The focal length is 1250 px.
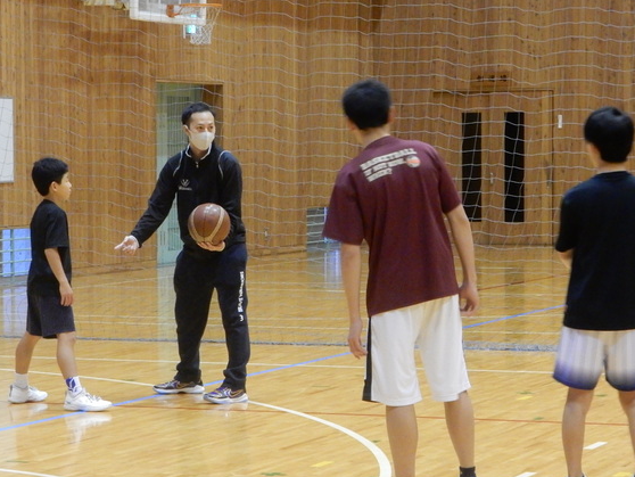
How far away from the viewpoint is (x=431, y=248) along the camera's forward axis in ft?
14.8

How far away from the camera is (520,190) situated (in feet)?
62.0

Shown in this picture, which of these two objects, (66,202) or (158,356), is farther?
(66,202)

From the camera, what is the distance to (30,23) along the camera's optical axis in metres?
14.9

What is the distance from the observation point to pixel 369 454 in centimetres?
573

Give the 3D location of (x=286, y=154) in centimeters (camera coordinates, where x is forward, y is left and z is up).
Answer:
(1840, 46, 124)

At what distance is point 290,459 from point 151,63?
37.6 ft

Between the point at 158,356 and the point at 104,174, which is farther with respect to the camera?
the point at 104,174

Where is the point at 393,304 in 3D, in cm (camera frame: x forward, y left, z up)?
(449, -27, -24)

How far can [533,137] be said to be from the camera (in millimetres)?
18931

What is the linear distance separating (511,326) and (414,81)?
31.6 feet

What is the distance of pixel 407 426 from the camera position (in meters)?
4.51

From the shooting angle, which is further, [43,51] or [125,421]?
[43,51]

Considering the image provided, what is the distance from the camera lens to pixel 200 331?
7.28 m

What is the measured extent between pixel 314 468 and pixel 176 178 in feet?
7.75

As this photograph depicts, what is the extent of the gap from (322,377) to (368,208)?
366cm

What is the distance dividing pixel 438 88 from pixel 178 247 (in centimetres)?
489

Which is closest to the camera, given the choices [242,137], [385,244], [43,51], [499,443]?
[385,244]

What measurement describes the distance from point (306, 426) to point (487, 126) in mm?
13358

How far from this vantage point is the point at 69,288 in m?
6.90

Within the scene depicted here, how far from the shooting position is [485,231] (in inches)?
749

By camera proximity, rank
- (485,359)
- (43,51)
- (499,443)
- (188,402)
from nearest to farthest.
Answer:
1. (499,443)
2. (188,402)
3. (485,359)
4. (43,51)

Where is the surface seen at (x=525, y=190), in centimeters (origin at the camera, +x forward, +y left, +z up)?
(1888, -312, 72)
